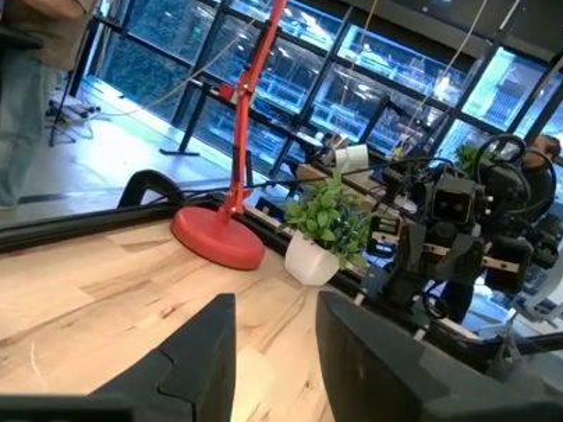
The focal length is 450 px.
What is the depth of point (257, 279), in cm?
64.5
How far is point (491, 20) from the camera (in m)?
4.060
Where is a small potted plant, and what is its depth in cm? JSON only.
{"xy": [328, 217], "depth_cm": 64.9}
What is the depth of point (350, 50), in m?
4.364
